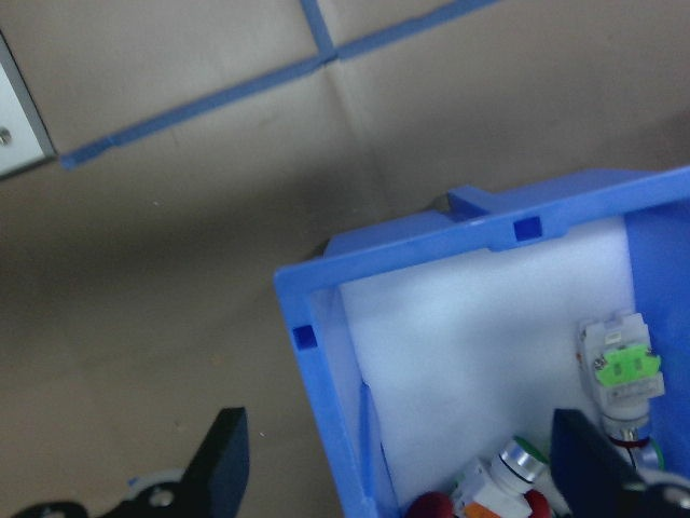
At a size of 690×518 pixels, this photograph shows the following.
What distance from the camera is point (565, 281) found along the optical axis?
334 millimetres

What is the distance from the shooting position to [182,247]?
347mm

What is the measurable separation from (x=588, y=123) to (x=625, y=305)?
124mm

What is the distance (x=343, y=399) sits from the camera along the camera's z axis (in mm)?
245

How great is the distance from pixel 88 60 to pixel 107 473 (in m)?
0.302

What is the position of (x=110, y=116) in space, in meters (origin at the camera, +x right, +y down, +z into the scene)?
(-0.160, -0.096, 0.333)

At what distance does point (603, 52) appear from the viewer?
1.016 feet

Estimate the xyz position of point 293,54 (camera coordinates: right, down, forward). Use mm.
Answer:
(-36, -131, 319)

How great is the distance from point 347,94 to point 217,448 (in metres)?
0.255

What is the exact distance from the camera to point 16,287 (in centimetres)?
35.8

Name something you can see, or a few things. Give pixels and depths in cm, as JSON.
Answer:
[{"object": "wall", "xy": [325, 387], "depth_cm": 22.8}]

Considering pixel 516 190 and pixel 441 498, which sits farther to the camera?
pixel 441 498

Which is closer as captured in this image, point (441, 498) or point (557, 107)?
point (557, 107)

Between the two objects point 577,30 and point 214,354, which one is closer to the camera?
point 577,30

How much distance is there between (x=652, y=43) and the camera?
30.7cm

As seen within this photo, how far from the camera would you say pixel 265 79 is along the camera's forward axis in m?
0.322

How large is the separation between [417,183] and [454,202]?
0.092ft

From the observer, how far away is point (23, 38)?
326mm
